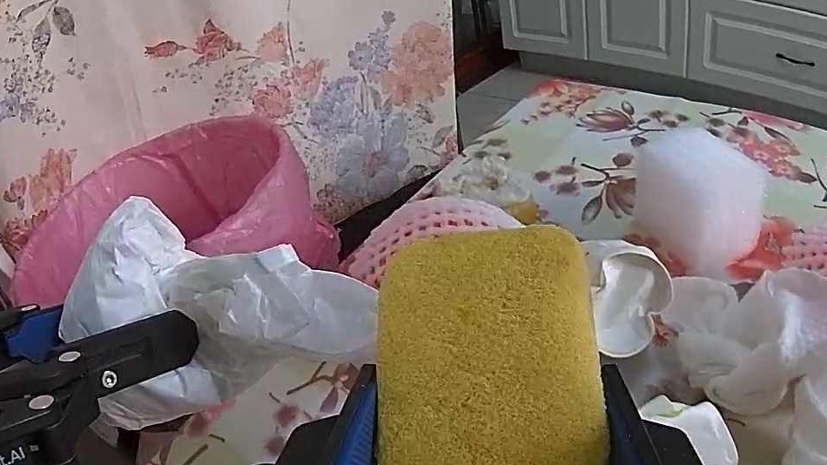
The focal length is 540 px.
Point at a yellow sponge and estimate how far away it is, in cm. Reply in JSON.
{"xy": [492, 406], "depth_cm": 10.5}
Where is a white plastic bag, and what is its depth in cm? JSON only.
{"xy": [259, 307], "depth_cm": 13.7}
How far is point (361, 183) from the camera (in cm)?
67.6
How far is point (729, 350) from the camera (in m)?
0.22
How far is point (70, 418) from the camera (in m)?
0.10
